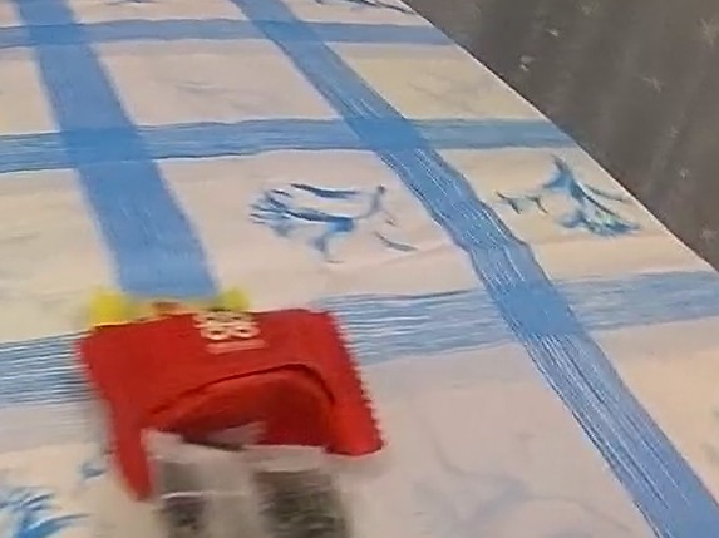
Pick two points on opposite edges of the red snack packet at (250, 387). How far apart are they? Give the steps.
Physical size ≈ 6.1 cm
Opposite edges: (110, 414), (355, 367)
Size in the image = sqrt((355 - 110)^2 + (414 - 367)^2) = 249 px
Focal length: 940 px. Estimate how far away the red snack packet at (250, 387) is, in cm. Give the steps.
Distance from the camera = focal length * physical size / size in the image = 940 * 6.1 / 249 = 23.0 cm
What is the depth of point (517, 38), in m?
0.87
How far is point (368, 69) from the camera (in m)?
0.41
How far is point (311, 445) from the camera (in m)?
0.22
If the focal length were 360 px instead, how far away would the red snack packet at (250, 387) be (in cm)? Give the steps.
Distance from the camera = focal length * physical size / size in the image = 360 * 6.1 / 249 = 8.8 cm
